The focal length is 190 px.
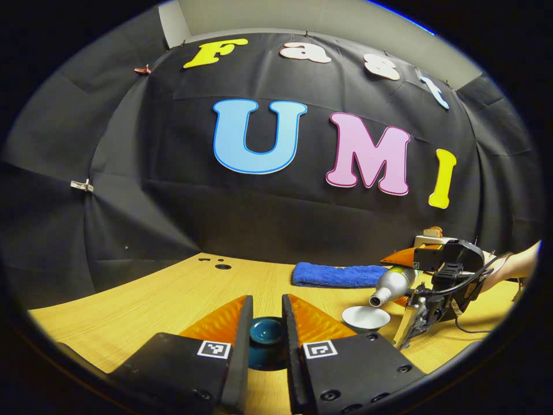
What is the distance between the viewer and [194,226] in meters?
0.65

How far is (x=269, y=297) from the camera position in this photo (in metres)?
0.37

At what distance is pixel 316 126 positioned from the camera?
59.3 cm

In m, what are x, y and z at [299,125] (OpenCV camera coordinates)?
(0.084, -0.329, 0.591)

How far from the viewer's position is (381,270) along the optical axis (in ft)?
1.77

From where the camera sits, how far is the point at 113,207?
475 millimetres

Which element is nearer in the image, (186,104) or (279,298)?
(279,298)

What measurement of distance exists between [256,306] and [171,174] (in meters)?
0.57

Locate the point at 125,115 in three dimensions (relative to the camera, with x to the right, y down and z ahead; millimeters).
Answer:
(-587, -425, 455)

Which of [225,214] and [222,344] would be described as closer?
[222,344]

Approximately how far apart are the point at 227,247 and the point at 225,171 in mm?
321

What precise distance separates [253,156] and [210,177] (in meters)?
0.17

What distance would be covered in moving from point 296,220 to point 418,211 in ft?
1.74

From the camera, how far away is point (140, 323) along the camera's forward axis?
165 millimetres

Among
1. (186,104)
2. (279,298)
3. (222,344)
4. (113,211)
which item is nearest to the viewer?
(222,344)

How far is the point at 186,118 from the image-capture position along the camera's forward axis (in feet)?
1.86

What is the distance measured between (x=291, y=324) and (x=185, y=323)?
0.23 meters

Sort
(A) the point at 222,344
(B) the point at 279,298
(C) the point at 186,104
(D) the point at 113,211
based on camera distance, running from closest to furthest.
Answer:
(A) the point at 222,344, (B) the point at 279,298, (D) the point at 113,211, (C) the point at 186,104

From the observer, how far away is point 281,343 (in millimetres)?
87

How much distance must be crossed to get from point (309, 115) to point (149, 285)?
0.76 metres

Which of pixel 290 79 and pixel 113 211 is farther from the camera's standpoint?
pixel 290 79

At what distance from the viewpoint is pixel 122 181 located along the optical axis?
1.648ft

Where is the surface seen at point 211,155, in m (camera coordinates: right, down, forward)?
(-0.221, -0.207, 0.587)
